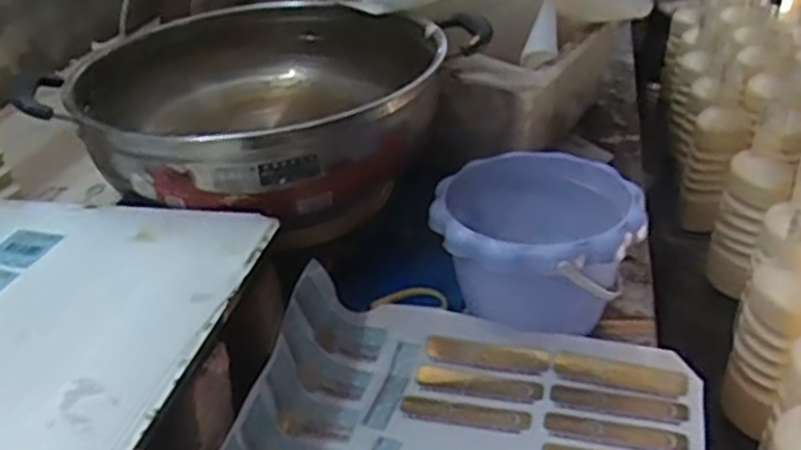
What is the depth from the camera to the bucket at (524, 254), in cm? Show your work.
Edges: (428, 225), (648, 225)
Actual size across the line of sight ≈ 17.6 cm
Size in the image = 648 - 428 = 220 px
Focal length ≈ 810 px
Depth = focal length × actual size / size in the image = 810 × 17.6 / 220 = 64.8 cm
